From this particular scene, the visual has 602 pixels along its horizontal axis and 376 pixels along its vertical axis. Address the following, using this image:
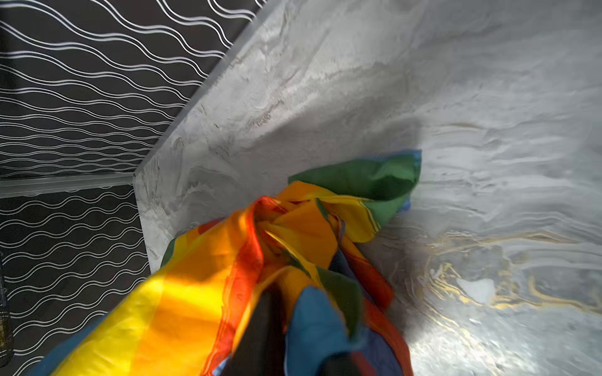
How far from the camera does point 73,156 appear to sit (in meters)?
0.542

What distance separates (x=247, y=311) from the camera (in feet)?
0.276

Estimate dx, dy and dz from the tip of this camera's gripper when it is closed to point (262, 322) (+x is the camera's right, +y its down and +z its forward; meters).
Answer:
(-0.008, -0.006, -0.023)

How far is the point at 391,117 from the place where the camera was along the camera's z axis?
18.2 cm

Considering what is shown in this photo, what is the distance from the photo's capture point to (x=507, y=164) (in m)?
0.140

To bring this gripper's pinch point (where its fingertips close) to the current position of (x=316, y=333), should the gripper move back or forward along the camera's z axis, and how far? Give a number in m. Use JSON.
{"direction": "back", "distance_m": 0.028}

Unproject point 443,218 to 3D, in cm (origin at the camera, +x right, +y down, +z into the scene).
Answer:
(12.0, 2.6, 16.5)

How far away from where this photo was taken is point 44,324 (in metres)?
0.543

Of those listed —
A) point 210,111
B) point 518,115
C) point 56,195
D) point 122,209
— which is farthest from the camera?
point 122,209

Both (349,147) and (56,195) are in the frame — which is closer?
(349,147)

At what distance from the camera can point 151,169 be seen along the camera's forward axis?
571mm

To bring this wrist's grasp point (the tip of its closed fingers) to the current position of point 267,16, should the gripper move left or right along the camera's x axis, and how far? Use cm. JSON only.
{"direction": "left", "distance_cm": 2.6}

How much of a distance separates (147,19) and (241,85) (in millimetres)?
135

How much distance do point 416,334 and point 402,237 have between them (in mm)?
82

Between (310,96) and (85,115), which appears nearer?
(310,96)

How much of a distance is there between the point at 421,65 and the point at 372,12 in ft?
0.211

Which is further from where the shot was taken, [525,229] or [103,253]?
[103,253]

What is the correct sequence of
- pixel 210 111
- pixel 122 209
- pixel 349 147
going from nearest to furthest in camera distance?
pixel 349 147, pixel 210 111, pixel 122 209

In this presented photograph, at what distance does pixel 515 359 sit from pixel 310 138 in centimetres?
22.9

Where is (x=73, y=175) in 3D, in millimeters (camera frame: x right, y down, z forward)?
(-657, -22, 638)

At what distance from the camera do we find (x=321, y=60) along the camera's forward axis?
21.8 cm

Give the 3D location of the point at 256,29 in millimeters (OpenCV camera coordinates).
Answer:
(-45, -189, 276)

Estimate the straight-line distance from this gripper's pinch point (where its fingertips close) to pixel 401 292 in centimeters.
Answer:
14.8

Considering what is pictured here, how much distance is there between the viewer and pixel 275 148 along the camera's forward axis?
0.893 feet

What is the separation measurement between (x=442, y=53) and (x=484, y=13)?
0.028 meters

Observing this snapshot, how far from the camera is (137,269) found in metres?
0.709

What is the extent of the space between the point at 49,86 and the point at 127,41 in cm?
16.1
